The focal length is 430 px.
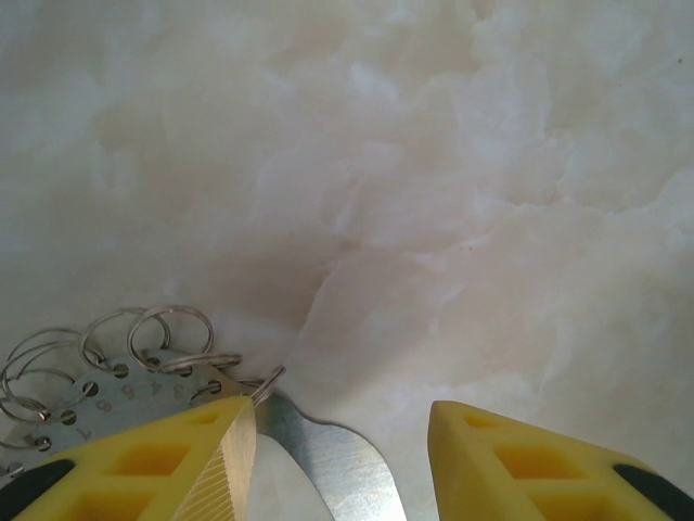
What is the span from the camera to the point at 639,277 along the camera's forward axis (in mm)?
138

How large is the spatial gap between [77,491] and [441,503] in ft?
0.215

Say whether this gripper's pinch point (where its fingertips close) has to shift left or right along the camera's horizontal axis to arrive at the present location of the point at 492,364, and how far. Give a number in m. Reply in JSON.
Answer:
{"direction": "right", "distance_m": 0.047}

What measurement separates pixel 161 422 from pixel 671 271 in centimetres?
15.7

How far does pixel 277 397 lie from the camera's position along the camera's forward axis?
0.127m

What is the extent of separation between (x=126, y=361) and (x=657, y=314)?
16.7 cm

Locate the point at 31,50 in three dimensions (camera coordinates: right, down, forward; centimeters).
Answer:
(-9.2, -6.4, 12.7)

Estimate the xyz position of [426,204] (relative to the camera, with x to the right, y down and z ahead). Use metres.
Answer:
(0.027, -0.019, 0.134)

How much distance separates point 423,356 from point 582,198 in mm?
73

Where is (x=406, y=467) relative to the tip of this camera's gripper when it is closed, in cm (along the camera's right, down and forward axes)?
(1.9, 2.8, 3.6)

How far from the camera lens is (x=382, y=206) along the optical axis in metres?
0.133

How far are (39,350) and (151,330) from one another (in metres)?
0.032

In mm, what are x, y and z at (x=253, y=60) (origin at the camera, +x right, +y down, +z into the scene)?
(-27, -63, 131)

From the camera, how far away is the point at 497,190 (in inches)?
5.34

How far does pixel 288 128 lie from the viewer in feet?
0.431

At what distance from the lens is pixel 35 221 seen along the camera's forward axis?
12.5 centimetres

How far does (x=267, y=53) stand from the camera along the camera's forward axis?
0.433 ft

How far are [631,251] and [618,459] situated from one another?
0.312 ft

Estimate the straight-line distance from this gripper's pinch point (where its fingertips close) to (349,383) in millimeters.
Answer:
36

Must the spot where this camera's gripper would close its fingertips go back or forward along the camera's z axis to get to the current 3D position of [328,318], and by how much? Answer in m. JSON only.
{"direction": "forward", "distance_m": 0.036}

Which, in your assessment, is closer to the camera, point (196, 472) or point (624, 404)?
point (196, 472)

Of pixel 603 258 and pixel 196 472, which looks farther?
pixel 603 258

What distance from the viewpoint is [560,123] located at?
5.44 inches

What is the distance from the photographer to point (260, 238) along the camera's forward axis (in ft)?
0.424
